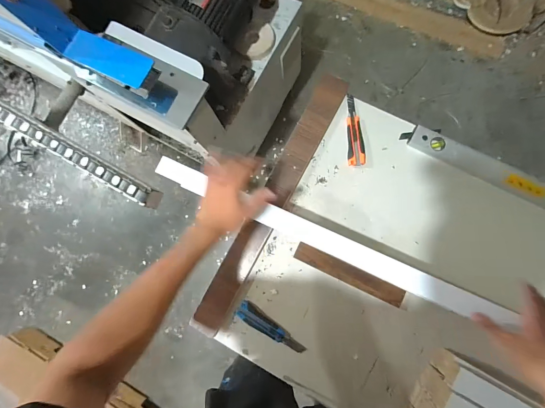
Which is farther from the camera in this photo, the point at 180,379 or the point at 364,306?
the point at 180,379

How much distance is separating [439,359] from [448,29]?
1567 mm

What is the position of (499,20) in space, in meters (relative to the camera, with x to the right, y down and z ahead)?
(1.112, -0.902, 1.398)

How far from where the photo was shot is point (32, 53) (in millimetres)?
1092

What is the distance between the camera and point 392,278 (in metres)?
0.615

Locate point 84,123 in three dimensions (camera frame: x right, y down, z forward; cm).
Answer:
(-108.4, -46.5, 164.0)

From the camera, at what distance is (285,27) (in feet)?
3.403

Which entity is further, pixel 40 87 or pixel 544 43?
pixel 40 87

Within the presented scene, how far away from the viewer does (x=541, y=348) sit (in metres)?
0.443

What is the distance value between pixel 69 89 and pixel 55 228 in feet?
2.947

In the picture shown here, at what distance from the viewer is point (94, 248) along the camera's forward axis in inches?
60.63

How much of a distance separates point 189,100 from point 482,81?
1518mm

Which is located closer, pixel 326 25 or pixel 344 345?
pixel 344 345

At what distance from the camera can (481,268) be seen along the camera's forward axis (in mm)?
638

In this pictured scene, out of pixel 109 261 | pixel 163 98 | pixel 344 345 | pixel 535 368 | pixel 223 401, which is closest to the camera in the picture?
pixel 535 368

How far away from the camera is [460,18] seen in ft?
4.759

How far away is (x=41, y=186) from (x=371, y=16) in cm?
203.4

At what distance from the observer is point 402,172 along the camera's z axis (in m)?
0.685

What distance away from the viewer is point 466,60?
1429 millimetres

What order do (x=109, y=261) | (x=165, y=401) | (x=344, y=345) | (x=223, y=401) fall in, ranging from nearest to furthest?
(x=223, y=401), (x=344, y=345), (x=165, y=401), (x=109, y=261)

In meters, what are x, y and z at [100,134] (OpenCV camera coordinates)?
(-0.975, -0.393, 1.616)

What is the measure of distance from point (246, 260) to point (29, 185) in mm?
1609

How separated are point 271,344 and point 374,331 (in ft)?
0.792
